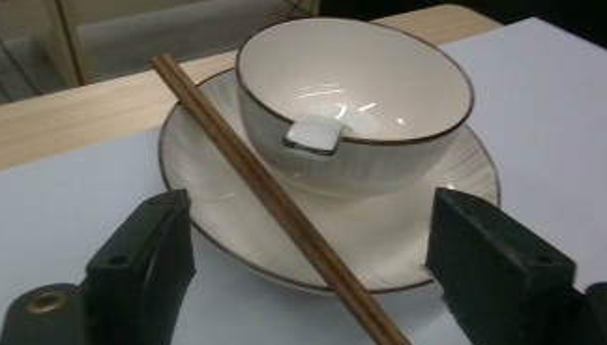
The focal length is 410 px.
Is the spot at pixel (87,98) or the spot at pixel (531,222) the nearer one?
A. the spot at pixel (531,222)
B. the spot at pixel (87,98)
=> A. the spot at pixel (531,222)
Please report the distance between the lens and the spot at pixel (281,72).
A. 42.6 centimetres
B. 22.1 centimetres
C. 11.5 centimetres
=> B. 22.1 centimetres
How far away from the viewer does the spot at pixel (40,57) sit?
A. 124.9 centimetres
B. 249.7 centimetres
=> A. 124.9 centimetres
I wonder if the spot at pixel (285,102) is further away from the camera than the spot at pixel (15,34).
A. No
B. Yes
=> A. No
Give me the range from the camera to the spot at pixel (113,135).
A. 27.6 centimetres
B. 40.8 centimetres
=> A. 27.6 centimetres
